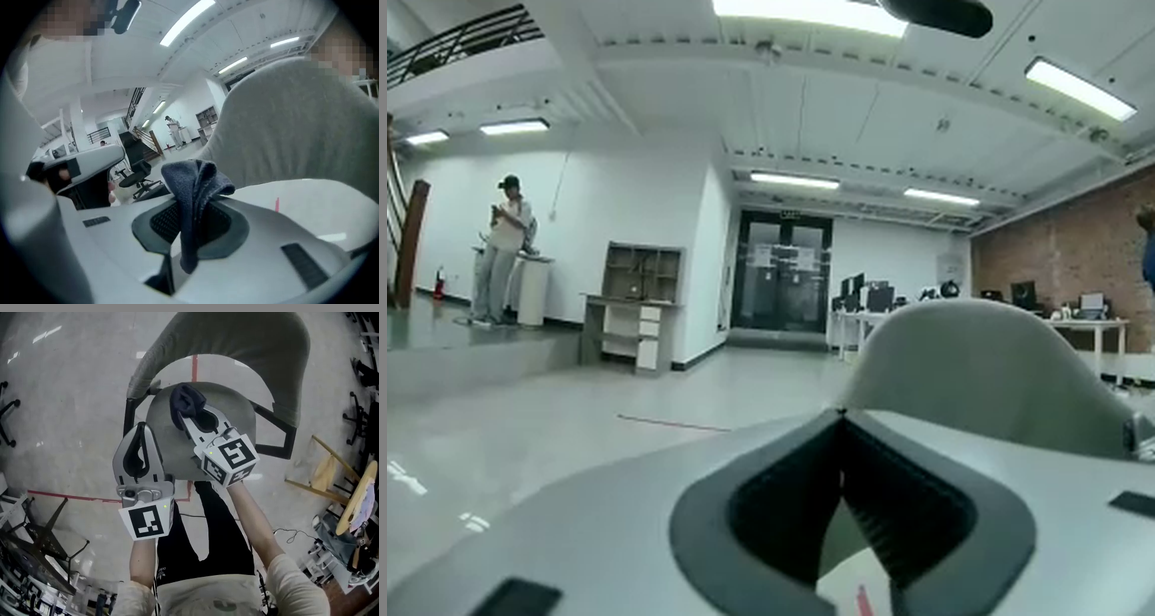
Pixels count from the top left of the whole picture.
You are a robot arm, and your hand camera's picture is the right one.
Find the distance between the backrest @ column 995, row 357 and the spot at column 680, row 299.
Options: 5.2 m | 8.1 m | 3.3 m | 2.1 m
3.3 m
What's the distance from my viewpoint to the backrest @ column 995, row 357?
Options: 0.2 m | 0.3 m | 0.5 m
0.3 m
Estimate how far from the lens the spot at column 726, row 402 is.
Options: 2.5 m | 3.7 m
2.5 m
The spot at column 680, row 299 — depth?
Options: 3.3 m | 5.1 m
3.3 m
